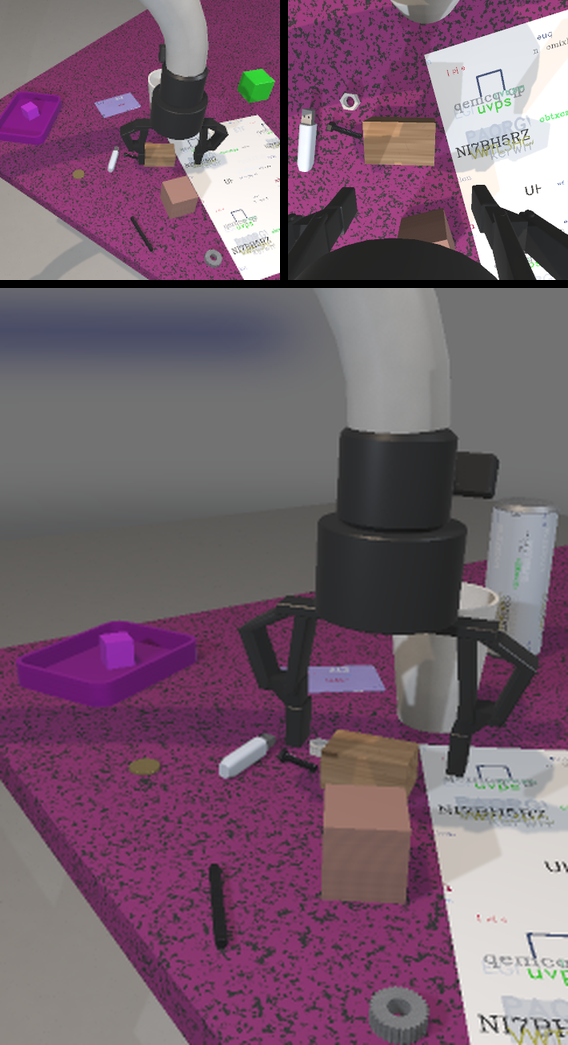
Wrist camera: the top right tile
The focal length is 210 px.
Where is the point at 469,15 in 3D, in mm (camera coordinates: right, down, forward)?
(30, -93, 154)

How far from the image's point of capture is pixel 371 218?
0.651ft

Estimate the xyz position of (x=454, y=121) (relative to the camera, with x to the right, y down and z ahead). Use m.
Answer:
(0.022, -0.016, 0.174)

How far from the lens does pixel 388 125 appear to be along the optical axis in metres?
0.149

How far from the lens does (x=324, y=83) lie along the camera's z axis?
0.167 m

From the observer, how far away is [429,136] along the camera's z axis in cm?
15.1

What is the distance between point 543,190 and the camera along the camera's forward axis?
19.0 centimetres

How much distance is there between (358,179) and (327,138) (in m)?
0.046

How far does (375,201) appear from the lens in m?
0.194

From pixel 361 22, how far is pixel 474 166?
148mm

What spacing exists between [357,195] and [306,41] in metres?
0.137

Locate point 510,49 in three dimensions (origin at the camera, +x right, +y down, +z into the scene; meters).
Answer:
(0.063, -0.070, 0.160)

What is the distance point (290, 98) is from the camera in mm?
170

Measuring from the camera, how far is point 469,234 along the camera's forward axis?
20.2 centimetres

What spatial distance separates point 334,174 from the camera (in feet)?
0.613
